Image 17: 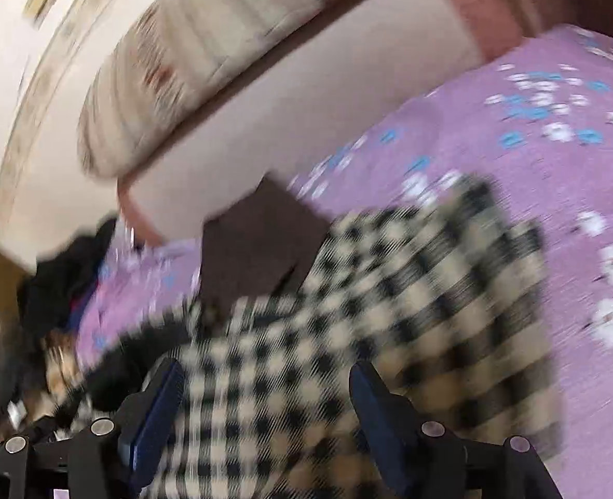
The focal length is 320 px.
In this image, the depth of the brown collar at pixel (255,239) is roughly 33.8 centimetres.
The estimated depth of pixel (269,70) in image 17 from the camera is 38.7 centimetres.
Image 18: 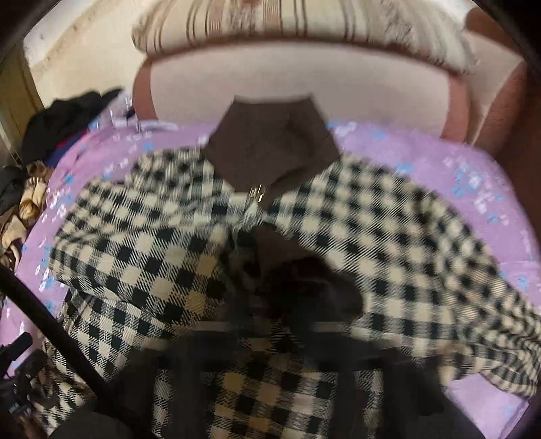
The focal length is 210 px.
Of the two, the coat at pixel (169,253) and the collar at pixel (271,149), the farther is the collar.
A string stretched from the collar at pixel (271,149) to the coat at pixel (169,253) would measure 15.5 centimetres.
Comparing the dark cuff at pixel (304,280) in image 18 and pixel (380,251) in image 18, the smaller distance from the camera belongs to the dark cuff at pixel (304,280) in image 18.
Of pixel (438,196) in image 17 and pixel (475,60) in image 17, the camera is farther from pixel (475,60) in image 17.
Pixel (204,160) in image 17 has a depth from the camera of 47.4 centimetres.
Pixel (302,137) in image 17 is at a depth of 43.5 centimetres.
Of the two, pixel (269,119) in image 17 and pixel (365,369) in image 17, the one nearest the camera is pixel (365,369) in image 17.
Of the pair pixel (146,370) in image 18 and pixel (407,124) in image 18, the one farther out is pixel (407,124) in image 18.
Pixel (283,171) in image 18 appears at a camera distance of 20.7 centimetres.
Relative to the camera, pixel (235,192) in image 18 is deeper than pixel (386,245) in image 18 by 4.2 centimetres.
